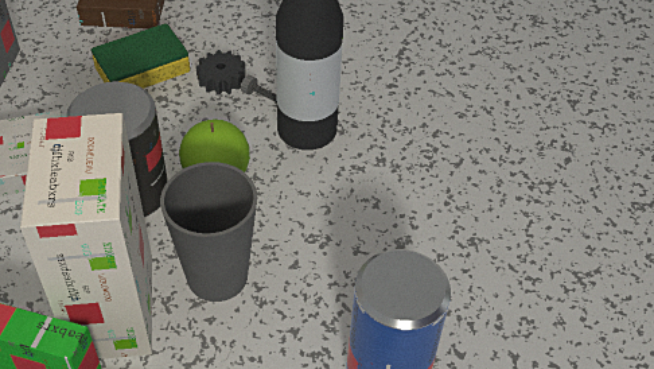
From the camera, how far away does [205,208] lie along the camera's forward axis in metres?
0.711

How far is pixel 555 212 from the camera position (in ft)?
2.617

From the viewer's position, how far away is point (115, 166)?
0.582 meters

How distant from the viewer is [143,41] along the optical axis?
35.18 inches

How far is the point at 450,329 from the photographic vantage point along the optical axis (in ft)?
2.336

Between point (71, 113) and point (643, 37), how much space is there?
63.0cm

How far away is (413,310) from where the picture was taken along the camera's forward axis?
0.579 m

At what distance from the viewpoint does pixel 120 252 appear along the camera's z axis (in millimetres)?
579

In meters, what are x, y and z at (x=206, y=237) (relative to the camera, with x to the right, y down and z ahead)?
(-0.089, 0.039, 0.635)

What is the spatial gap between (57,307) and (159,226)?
16.6 centimetres

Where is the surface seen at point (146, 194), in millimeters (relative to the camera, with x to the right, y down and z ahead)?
(-160, 9, 752)

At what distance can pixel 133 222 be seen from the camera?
632 mm
